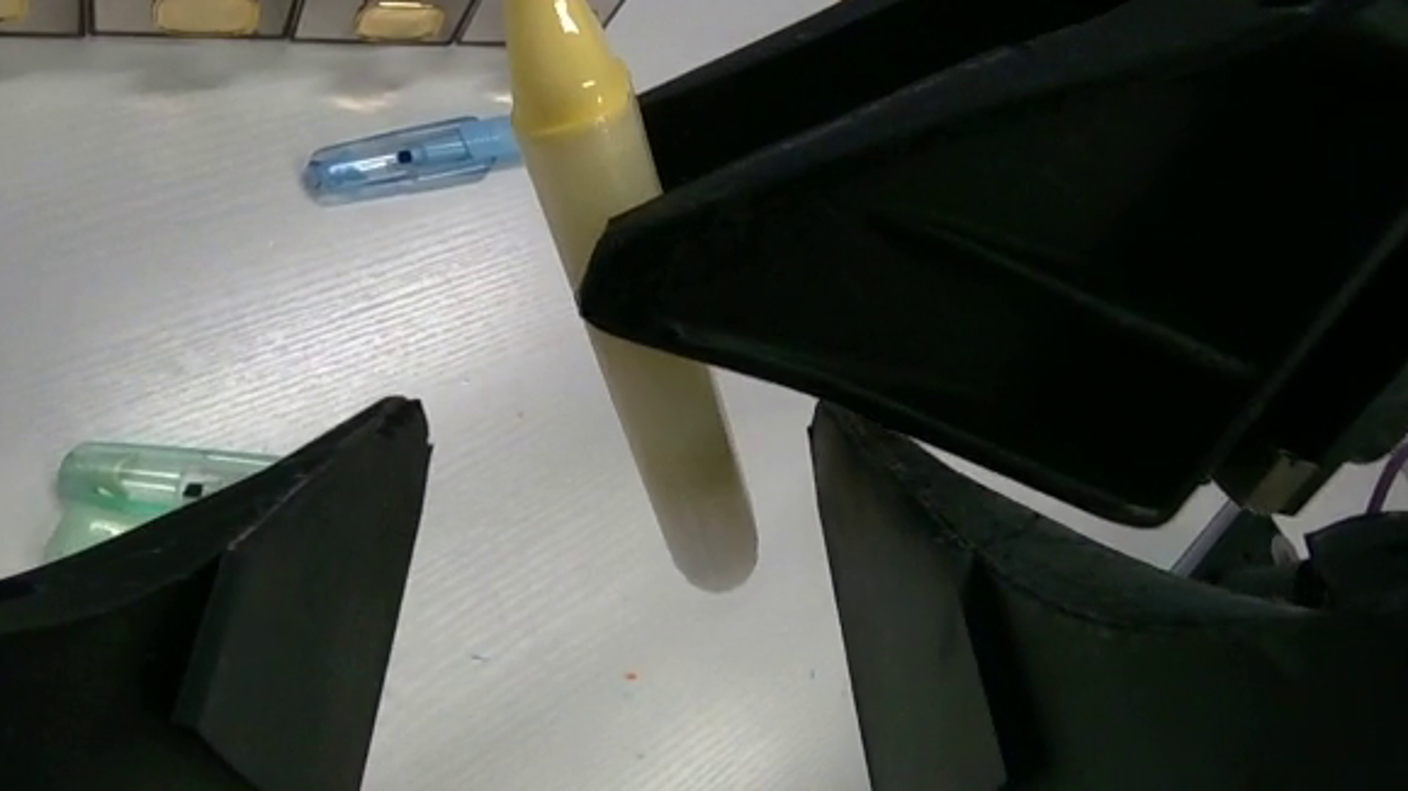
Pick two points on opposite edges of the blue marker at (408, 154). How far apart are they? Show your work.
Real size ≈ 2.6 cm
Endpoints: (404, 131), (416, 190)
Size in pixels = sqrt((416 - 404)^2 + (190 - 131)^2) = 60 px
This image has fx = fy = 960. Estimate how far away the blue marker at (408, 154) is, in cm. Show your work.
Distance = focal length * real size / size in pixels = 960 * 2.6 / 60 = 41.6 cm
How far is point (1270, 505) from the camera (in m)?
0.121
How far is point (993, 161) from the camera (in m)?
0.104
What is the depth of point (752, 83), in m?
0.129
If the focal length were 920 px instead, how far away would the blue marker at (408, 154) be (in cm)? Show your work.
Distance = focal length * real size / size in pixels = 920 * 2.6 / 60 = 39.9 cm
